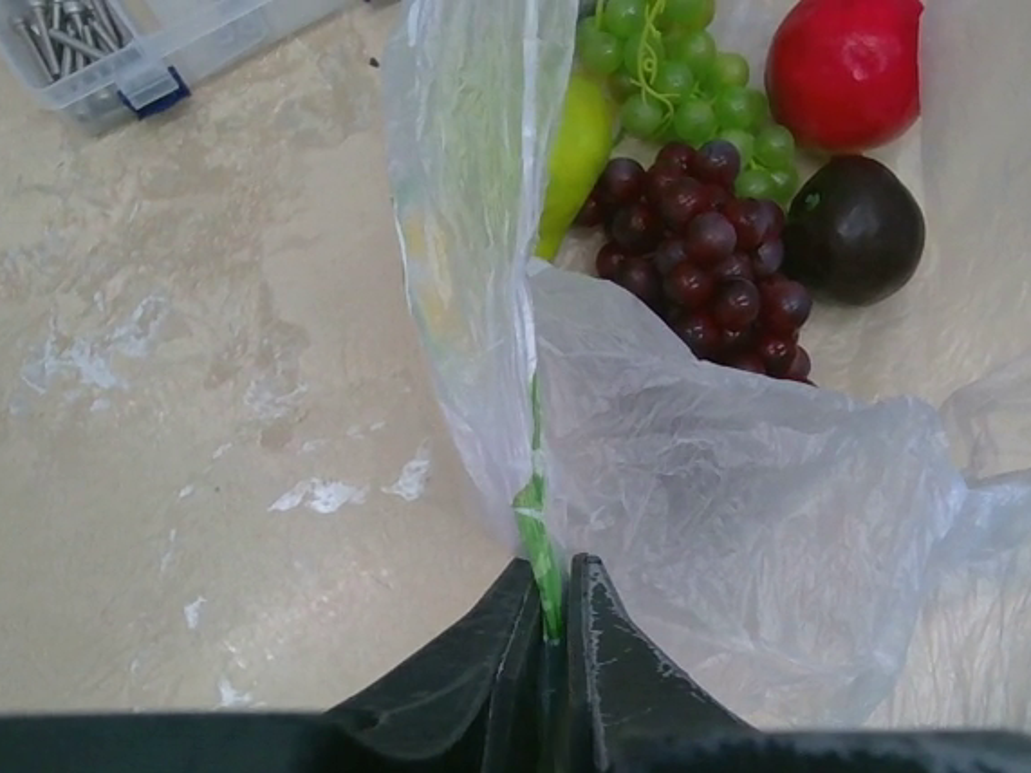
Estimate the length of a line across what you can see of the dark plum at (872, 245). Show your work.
True span: about 6.2 cm
Endpoints: (800, 194), (913, 274)
Apparent span = sqrt((913 - 800)^2 + (274 - 194)^2) = 138 px
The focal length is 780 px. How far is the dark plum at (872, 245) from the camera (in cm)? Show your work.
Distance from the camera = focal length * true span / apparent span = 780 * 6.2 / 138 = 35.0 cm
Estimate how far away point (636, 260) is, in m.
0.333
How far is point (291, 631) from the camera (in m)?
0.329
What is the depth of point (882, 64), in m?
0.327
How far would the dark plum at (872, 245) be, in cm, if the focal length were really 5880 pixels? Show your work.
Distance from the camera = focal length * true span / apparent span = 5880 * 6.2 / 138 = 264.2 cm
